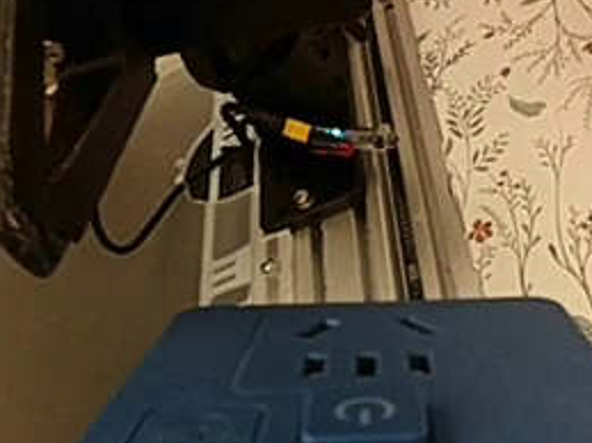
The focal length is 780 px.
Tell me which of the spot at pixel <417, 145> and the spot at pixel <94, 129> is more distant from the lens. the spot at pixel <417, 145>
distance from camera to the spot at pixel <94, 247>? 589 millimeters
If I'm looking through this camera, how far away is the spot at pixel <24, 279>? 621 millimeters
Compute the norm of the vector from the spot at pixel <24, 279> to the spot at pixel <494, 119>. 398 millimeters
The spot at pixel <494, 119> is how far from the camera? 451 millimeters
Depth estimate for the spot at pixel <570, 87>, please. 434 millimeters
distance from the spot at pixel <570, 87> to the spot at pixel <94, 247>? 364 millimeters
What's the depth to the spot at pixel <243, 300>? 465 millimeters
